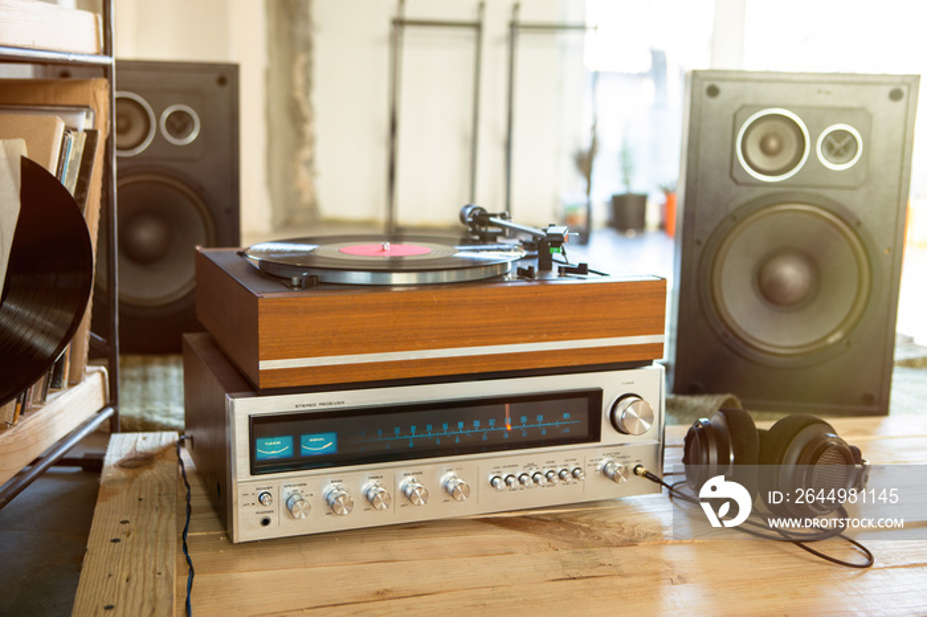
| true length of the stereo receiver at (415, 445) (metres) | 0.48 |
| breadth of the headphone ear cup at (803, 464) (metres) | 0.10 |
| real length of the turntable at (423, 309) (metres) | 0.47 |
| the vinyl record on turntable at (386, 258) length (metres) | 0.29 |
| physical length of the headphones at (775, 461) (metres) | 0.19 |
| camera depth of the turntable at (423, 309) (metres) | 1.37 |
